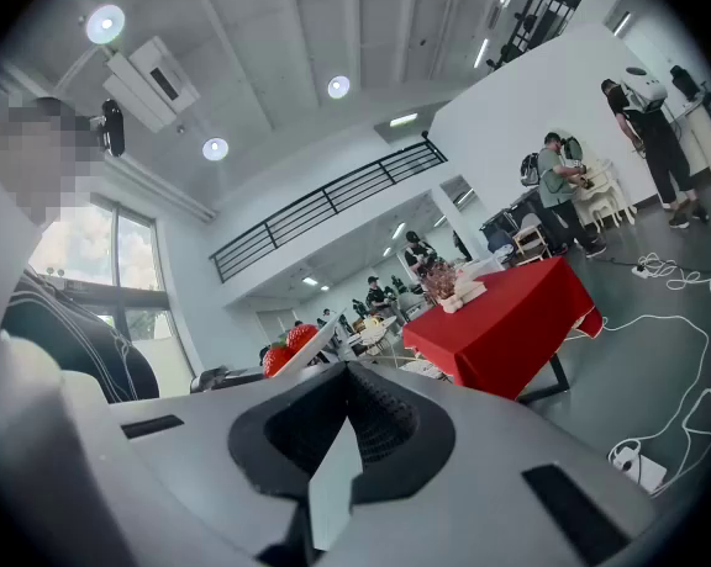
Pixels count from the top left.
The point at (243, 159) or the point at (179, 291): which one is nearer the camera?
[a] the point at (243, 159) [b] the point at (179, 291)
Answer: b
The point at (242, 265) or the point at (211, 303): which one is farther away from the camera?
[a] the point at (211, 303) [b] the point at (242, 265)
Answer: b
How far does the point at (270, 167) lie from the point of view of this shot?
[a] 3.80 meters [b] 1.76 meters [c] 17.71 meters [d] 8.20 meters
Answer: a
